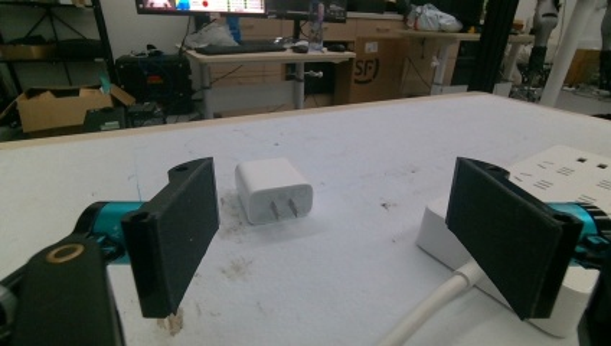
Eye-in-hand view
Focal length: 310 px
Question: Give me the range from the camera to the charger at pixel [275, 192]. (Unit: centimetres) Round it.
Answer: Approximately 21 cm.

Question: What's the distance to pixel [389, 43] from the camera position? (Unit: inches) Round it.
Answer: Approximately 104 in.

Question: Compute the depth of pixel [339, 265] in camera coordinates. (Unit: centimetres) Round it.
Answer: Approximately 19 cm.

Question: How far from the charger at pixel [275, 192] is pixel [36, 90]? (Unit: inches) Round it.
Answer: Approximately 106 in.

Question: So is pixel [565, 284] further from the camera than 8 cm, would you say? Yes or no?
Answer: Yes.

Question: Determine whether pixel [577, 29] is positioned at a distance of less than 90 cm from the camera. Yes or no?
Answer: No.

